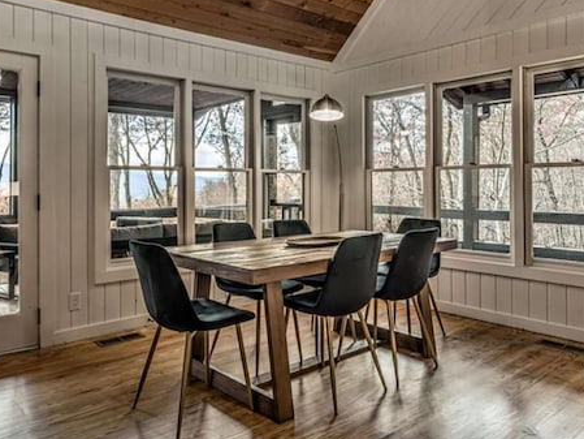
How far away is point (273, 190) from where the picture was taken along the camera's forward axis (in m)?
5.21

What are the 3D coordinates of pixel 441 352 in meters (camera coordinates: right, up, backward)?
(1.04, -0.93, -3.57)

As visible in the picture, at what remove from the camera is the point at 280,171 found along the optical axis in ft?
17.1

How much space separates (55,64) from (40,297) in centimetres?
170

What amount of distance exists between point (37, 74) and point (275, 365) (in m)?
2.65

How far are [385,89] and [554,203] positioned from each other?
1904 mm

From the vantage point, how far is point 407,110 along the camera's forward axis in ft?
16.5

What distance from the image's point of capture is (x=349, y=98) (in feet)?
17.8

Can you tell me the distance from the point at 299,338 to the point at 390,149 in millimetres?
2434

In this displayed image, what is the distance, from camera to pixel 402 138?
5088 millimetres

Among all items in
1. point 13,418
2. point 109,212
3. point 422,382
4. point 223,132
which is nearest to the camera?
point 13,418

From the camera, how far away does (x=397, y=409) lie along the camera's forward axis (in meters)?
2.63

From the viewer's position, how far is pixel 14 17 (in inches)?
130

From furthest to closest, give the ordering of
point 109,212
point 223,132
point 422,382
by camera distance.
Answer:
point 223,132 → point 109,212 → point 422,382

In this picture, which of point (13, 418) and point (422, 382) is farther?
point (422, 382)

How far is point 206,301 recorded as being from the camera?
113 inches

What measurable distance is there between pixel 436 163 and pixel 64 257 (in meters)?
3.38

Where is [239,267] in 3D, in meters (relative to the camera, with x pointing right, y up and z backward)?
(-0.25, -0.23, -2.38)

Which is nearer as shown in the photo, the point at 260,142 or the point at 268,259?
the point at 268,259

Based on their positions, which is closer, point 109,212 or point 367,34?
point 109,212

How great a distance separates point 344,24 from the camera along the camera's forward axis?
16.6 ft

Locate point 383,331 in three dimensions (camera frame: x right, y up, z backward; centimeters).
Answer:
(68, -84, -380)

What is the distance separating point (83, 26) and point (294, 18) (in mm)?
1948
